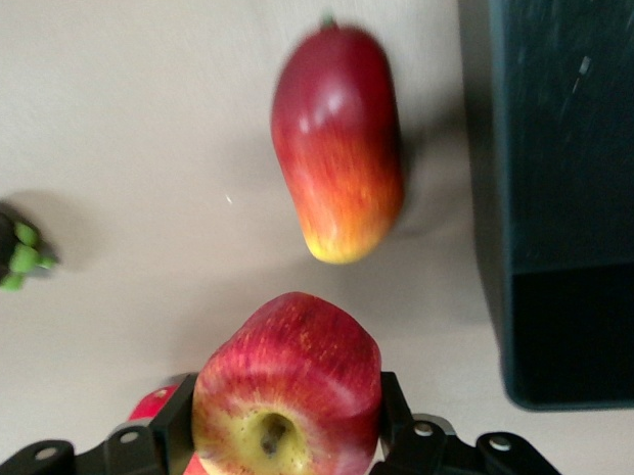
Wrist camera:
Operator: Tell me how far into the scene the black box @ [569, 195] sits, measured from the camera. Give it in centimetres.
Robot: 22.1cm from the camera.
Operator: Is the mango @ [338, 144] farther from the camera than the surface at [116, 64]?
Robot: no
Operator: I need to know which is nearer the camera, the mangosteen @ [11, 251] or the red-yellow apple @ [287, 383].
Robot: The nearer one is the red-yellow apple.
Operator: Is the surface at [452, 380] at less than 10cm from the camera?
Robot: no
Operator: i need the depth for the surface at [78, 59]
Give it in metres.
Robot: Roughly 0.230m from the viewpoint.
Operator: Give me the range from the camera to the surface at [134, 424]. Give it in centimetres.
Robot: I'd say 11.6cm.
